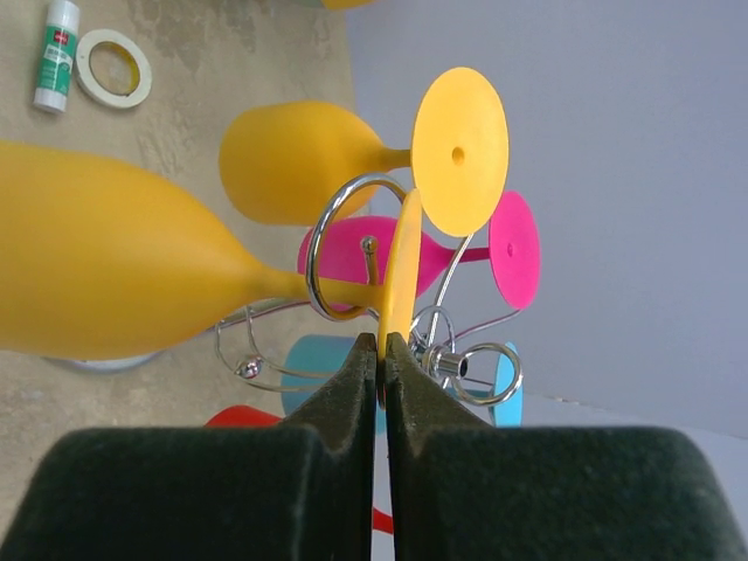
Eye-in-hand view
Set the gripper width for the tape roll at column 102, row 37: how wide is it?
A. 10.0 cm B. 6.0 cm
B. 6.0 cm
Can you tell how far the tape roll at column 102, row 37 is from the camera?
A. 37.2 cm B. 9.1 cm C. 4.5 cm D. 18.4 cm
A. 37.2 cm
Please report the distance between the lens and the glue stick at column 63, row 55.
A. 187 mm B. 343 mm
B. 343 mm
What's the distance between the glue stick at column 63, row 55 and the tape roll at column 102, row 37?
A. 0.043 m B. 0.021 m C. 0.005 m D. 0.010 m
A. 0.043 m
